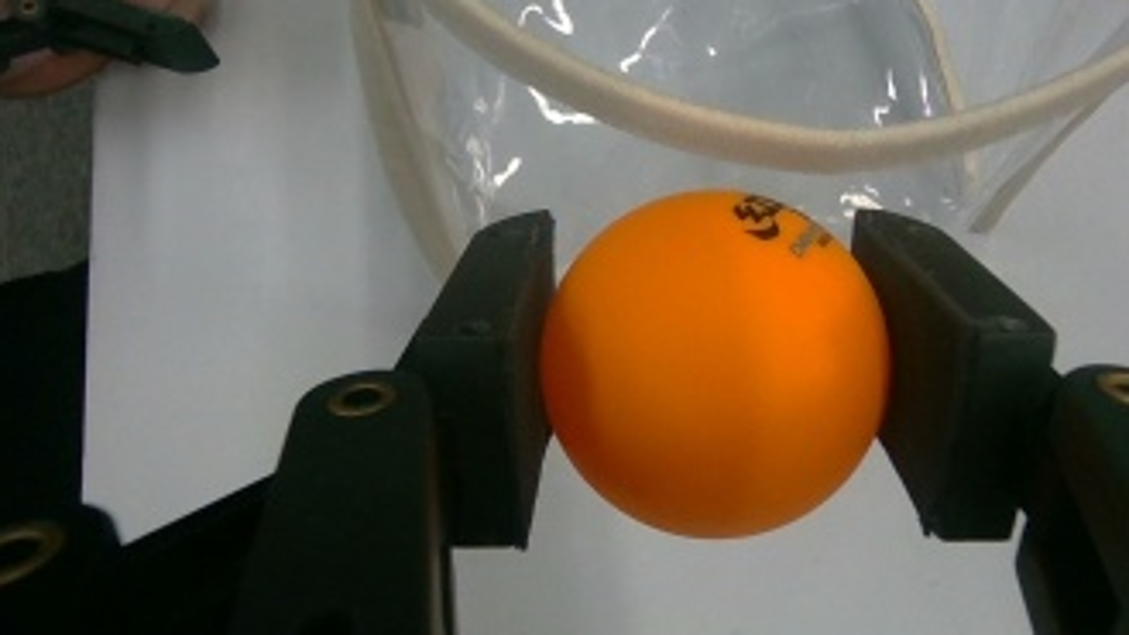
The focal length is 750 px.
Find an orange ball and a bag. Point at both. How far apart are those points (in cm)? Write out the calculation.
Orange ball: pixel (715, 344), depth ≈ 8.2 cm
Bag: pixel (835, 42), depth ≈ 35.3 cm
Difference in the image plane ≈ 14.6 cm
Depth difference = 35.3 - 8.2 = 27.1 cm
Total distance = √(difference in the image plane² + depth difference²) = √(14.6² + 27.1²) = 30.8 cm
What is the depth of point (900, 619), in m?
0.284
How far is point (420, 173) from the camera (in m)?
0.186
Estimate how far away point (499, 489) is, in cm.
8.0
